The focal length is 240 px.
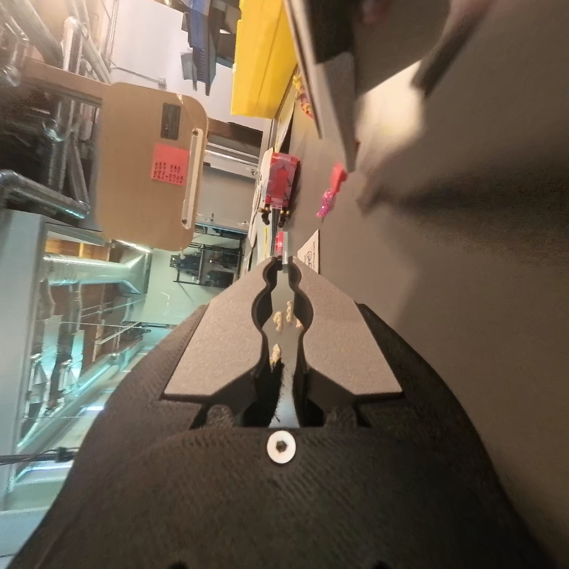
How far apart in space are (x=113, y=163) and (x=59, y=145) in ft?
11.473

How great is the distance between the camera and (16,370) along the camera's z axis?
7.748ft

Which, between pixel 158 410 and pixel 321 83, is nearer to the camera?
pixel 158 410

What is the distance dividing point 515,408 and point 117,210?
710mm

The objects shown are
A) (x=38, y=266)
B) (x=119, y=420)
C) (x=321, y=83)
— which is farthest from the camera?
(x=38, y=266)

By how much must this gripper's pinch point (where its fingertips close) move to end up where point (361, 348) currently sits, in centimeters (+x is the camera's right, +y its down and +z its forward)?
(2.5, 3.6, -7.4)

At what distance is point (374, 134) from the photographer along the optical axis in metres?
0.160

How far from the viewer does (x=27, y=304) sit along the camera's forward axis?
2.364 m

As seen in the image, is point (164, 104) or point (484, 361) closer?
point (484, 361)

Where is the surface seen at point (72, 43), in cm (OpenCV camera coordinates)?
(-223.9, -254.2, 251.7)

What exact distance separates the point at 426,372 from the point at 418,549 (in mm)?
41

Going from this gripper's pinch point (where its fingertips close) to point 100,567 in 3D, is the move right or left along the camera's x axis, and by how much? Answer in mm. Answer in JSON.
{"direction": "left", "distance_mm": 28}

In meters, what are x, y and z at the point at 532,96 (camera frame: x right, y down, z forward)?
(0.080, -0.061, 0.077)

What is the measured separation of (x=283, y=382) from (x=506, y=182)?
0.767ft

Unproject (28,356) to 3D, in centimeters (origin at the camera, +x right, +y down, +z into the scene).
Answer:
(-264.3, 74.8, 246.6)

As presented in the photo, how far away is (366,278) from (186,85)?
19.007ft

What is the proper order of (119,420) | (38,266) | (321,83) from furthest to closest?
(38,266), (321,83), (119,420)

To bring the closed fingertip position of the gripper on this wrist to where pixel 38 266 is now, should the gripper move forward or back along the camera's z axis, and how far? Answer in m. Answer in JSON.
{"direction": "forward", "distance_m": 2.271}

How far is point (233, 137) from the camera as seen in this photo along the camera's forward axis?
108.98 inches

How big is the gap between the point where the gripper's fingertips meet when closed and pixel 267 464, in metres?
0.116

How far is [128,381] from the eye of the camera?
67mm

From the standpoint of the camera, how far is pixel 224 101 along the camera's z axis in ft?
13.918

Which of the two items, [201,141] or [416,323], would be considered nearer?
[416,323]

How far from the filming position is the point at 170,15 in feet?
13.924

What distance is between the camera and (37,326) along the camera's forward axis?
293.6cm

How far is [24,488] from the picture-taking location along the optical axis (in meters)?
2.523

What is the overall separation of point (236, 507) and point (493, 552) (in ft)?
0.138
